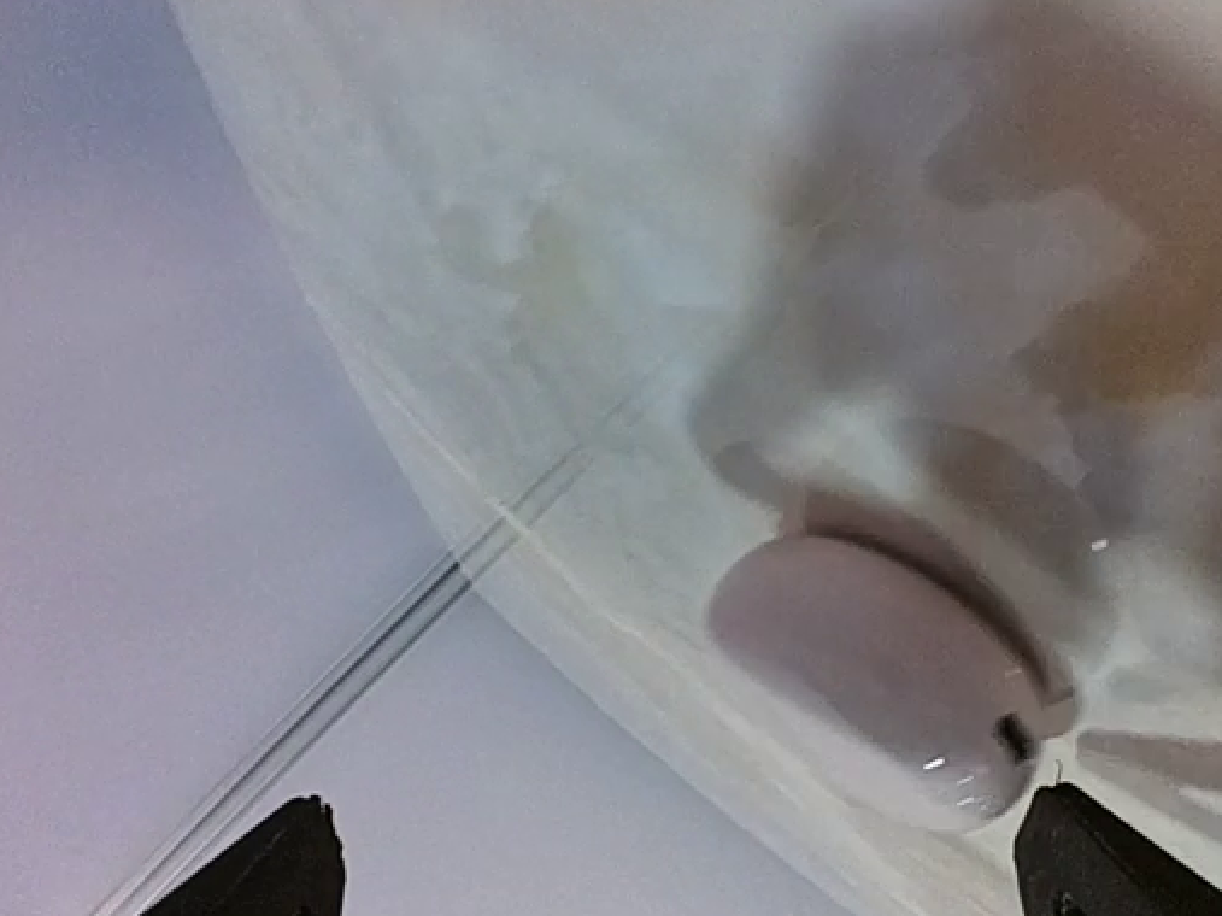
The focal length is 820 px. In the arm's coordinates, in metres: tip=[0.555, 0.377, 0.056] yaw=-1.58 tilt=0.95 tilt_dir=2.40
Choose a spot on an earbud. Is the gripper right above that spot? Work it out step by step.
Earbud: pixel (890, 678)
Going straight down, the gripper lands at: (794, 725)
Offset right in the picture ≈ 0.004 m
Offset up in the picture ≈ 0.021 m
Picture right, in the arm's axes = (cos(yaw), sin(yaw)) = (cos(-1.58), sin(-1.58)) = (-0.009, -1.000)
Picture up, in the arm's axes = (-sin(yaw), cos(yaw)) = (1.000, -0.009)
Move = offset right × picture right + offset up × picture up = 0.004 × (-0.009, -1.000) + 0.021 × (1.000, -0.009) = (0.021, -0.004) m
Target = tip + move = (0.555, 0.377) + (0.021, -0.004) = (0.576, 0.373) m
Distance to move = √(0.021² + (-0.004)²) = 0.021 m
Lined up (within 0.02 m)? 0.021 ≥ 0.02, so no
